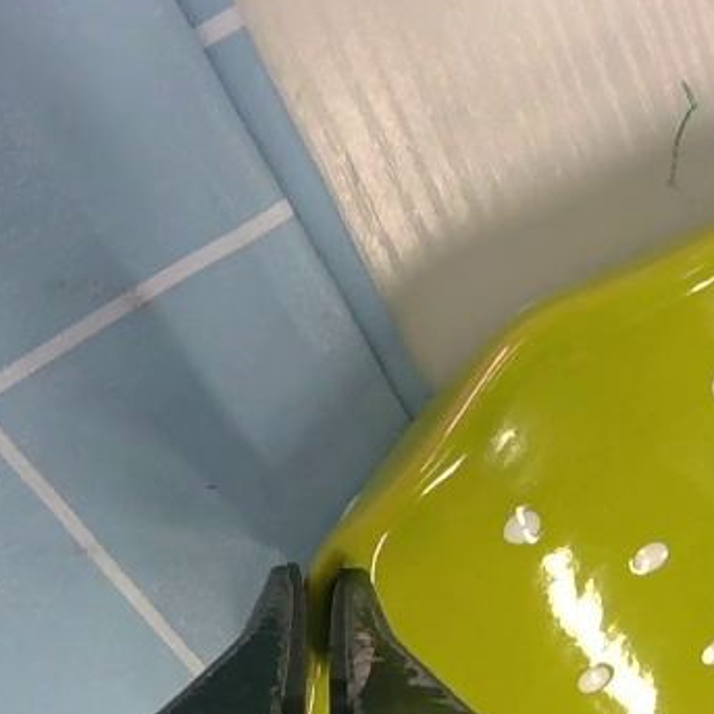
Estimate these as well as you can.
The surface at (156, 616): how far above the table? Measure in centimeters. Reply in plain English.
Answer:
It's 0.0cm up.
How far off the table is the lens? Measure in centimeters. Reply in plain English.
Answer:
The camera is at 13.4cm.
